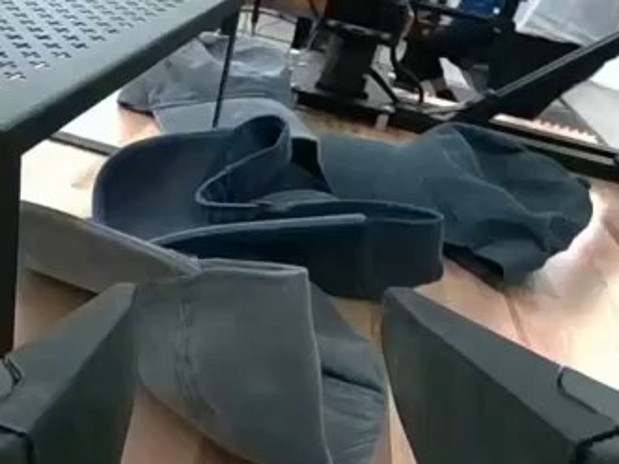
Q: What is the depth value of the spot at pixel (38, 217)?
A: about 0.256 meters
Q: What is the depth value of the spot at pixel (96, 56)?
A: about 0.224 meters
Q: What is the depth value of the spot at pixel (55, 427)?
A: about 0.061 meters
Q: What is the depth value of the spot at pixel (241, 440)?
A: about 0.262 meters
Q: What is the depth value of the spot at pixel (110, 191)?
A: about 0.377 meters
